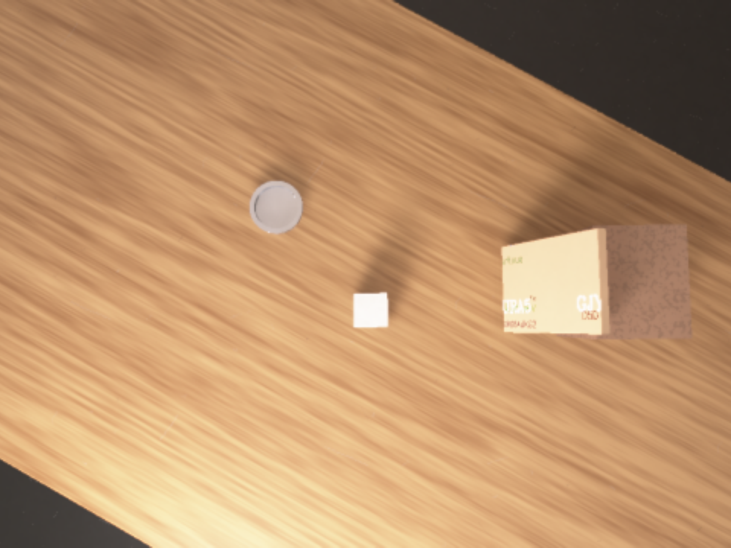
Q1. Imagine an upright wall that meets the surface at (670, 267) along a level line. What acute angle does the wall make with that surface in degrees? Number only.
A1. 90

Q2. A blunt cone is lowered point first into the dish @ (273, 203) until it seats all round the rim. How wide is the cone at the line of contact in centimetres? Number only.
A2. 4.3

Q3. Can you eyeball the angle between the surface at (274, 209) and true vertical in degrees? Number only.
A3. 90

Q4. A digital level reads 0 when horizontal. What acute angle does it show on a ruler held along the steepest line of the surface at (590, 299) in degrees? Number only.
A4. 67

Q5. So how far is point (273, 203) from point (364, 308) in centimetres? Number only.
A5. 14.2

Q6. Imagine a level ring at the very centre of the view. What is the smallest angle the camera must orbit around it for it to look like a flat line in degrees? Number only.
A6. 86

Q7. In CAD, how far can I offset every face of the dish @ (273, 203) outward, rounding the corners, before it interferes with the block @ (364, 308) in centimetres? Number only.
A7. 9.0

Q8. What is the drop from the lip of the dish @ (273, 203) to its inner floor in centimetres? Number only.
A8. 0.7

